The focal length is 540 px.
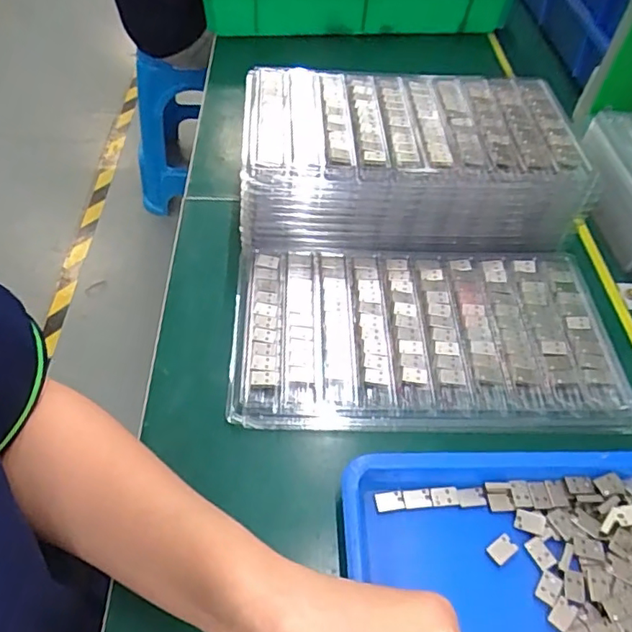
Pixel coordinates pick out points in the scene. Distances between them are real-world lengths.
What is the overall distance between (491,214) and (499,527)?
25.2 cm

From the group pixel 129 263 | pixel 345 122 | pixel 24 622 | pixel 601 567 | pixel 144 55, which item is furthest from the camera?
pixel 129 263

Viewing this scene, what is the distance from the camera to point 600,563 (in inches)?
13.17

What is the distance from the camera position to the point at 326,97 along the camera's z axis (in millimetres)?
496

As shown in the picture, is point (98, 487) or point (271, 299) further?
point (271, 299)

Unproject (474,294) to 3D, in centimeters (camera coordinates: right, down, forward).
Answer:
(13.3, -1.8, 45.5)

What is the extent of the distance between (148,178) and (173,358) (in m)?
1.367

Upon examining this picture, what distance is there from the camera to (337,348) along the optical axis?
1.360ft

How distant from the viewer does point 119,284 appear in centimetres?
151.3

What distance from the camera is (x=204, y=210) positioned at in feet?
1.731

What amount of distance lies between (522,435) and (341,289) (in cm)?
17.9

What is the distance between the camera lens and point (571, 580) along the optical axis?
1.080ft

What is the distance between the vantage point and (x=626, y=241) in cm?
64.8

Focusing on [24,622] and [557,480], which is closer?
[24,622]

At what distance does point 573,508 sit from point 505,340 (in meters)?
0.131

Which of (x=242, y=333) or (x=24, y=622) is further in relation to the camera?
(x=242, y=333)

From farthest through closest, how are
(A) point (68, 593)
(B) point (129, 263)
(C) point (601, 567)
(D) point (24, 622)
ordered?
(B) point (129, 263), (C) point (601, 567), (A) point (68, 593), (D) point (24, 622)

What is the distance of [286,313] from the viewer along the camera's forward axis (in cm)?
43.1

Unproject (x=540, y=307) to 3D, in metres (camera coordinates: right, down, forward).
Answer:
(0.186, -0.007, 0.449)

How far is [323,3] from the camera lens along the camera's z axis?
0.694m

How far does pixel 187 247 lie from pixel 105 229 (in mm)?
1410

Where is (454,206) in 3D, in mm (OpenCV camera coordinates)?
(116, -91, 454)

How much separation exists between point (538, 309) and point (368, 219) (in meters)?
0.160
